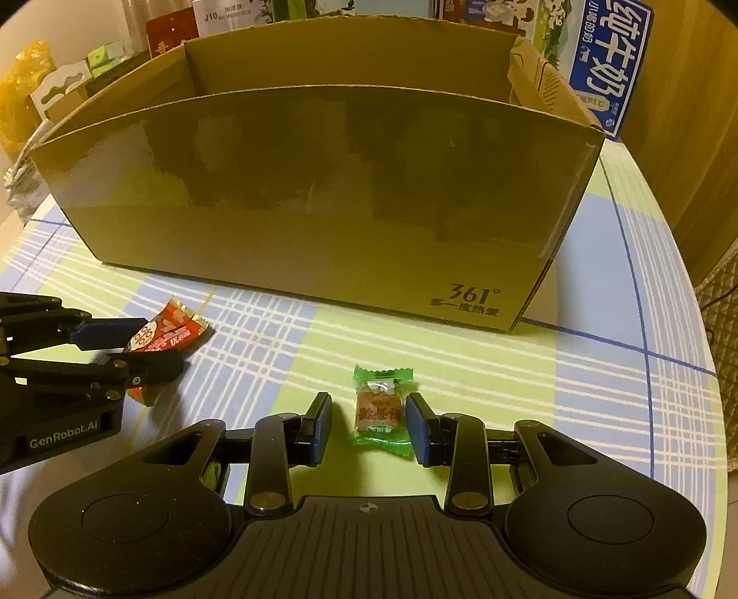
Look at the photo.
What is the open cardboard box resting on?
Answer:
It's sitting on the table with the plaid tablecloth.
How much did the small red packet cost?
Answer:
I can't tell its price from the photo.
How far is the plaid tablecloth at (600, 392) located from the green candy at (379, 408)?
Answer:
13.1 centimetres
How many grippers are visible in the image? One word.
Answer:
Two
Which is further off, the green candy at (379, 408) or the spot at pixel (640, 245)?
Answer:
the spot at pixel (640, 245)
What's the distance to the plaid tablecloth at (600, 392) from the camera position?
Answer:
16.2 centimetres
